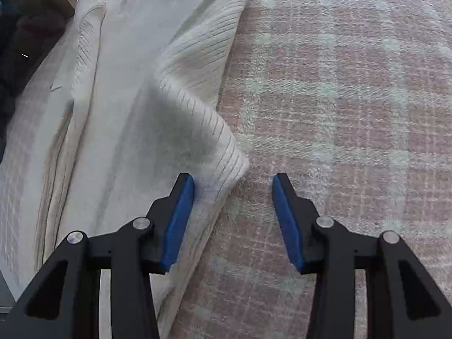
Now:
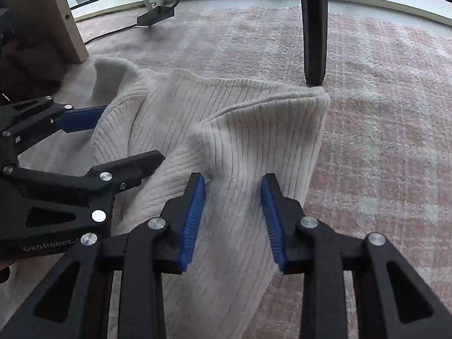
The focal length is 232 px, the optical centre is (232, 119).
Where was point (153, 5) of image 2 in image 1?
out of view
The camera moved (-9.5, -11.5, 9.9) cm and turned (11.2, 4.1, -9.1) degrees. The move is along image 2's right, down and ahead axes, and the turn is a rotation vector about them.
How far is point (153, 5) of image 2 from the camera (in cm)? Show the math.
Match in image 1: out of view, so can't triangulate
Depth by eye ≈ 30.9 cm
